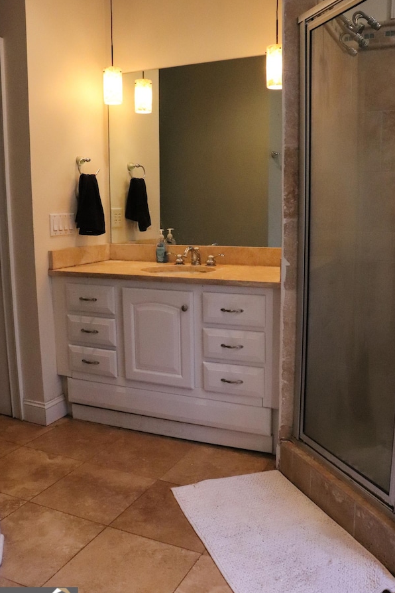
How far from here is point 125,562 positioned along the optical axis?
183 cm

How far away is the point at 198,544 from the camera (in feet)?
6.32

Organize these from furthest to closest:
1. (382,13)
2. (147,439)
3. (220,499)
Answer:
(147,439), (220,499), (382,13)

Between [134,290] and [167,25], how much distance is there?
1563 millimetres

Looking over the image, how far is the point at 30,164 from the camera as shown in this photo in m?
2.75

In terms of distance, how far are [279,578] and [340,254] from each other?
3.79ft

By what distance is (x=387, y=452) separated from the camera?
1.86 m

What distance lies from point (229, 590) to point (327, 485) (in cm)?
57

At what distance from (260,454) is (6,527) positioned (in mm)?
1182

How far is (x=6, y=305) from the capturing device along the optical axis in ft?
9.68

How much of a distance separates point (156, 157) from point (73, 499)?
197 cm

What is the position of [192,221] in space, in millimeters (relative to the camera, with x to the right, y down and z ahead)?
(-29, -438, 3171)

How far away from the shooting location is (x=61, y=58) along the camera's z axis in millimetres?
2908

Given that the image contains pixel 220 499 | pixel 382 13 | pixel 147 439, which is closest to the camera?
pixel 382 13

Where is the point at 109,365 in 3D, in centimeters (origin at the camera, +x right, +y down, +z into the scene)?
(-48, 37, 289)

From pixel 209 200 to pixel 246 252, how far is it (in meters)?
0.38

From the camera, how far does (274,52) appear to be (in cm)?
272

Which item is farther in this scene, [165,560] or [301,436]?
[301,436]

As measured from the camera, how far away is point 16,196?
111 inches

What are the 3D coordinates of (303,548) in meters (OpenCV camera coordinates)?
(0.37, 0.89, 1.89)

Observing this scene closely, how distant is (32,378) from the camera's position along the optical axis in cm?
297

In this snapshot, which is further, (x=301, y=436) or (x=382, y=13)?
(x=301, y=436)
